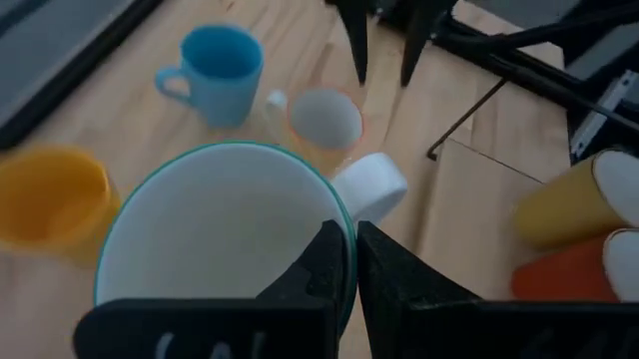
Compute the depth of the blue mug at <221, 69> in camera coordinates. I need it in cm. 41.7 cm from the camera.
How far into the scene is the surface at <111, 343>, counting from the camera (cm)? Around 3.5 cm.
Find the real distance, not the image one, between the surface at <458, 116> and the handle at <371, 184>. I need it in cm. I'd say 48.3 cm.
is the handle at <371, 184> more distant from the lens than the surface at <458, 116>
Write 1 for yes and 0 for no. 0
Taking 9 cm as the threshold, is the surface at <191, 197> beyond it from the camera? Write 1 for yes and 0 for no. 1
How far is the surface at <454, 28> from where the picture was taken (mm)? Roughly 606 mm.
